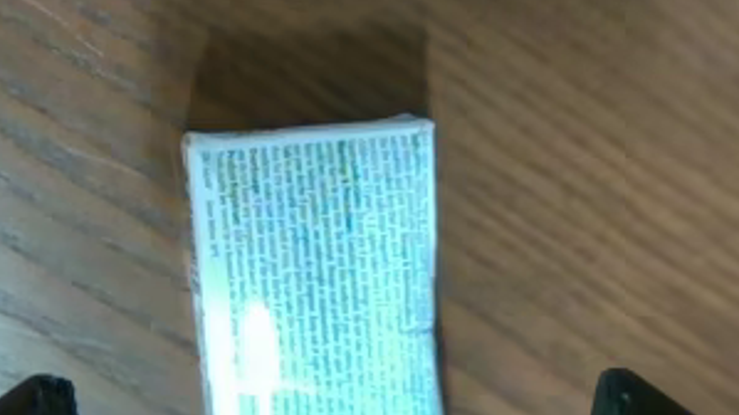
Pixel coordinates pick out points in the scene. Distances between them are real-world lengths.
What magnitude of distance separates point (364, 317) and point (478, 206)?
0.051m

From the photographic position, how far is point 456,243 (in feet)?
0.654

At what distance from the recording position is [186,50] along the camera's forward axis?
17.2cm

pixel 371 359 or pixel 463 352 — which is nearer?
pixel 371 359

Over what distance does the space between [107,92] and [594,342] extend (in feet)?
0.450

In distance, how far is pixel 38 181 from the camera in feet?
0.553

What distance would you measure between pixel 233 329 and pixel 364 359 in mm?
27

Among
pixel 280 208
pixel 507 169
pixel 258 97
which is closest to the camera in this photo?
pixel 280 208

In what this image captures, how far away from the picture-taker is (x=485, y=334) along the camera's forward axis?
20.6 centimetres

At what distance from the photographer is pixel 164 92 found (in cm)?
17.3

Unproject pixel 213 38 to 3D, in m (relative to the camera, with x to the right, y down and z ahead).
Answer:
(-0.035, -0.037, 0.173)

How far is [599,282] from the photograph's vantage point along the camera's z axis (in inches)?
8.39

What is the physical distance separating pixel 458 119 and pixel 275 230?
0.060 meters

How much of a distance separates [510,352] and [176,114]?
0.102m

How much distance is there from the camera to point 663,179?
0.698ft

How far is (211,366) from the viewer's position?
0.161m

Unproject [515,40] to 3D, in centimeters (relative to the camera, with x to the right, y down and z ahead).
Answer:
(3.5, -4.1, 19.4)

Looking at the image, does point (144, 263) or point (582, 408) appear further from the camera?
point (582, 408)

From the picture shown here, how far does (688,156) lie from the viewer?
214 millimetres

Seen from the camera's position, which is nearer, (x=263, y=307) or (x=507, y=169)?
(x=263, y=307)

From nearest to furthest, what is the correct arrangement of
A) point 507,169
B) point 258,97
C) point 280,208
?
1. point 280,208
2. point 258,97
3. point 507,169

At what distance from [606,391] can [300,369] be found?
78 mm

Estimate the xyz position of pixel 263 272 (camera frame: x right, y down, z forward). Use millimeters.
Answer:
(-21, 12, 156)
